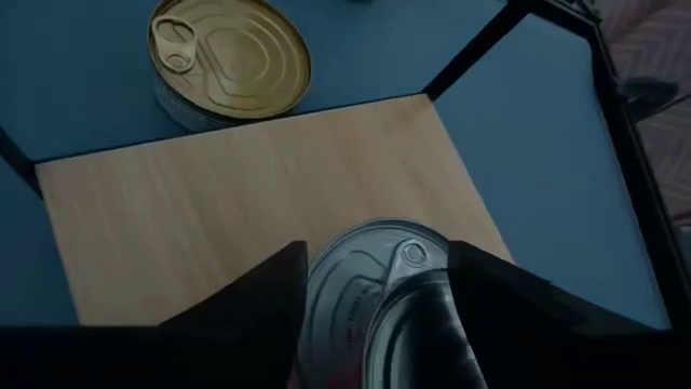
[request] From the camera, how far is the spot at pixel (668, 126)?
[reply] It's roughly 131.2 cm from the lens.
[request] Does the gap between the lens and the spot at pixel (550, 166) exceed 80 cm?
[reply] nope
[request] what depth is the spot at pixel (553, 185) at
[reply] About 31.6 cm.
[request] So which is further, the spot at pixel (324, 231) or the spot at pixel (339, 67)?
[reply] The spot at pixel (339, 67) is further away.
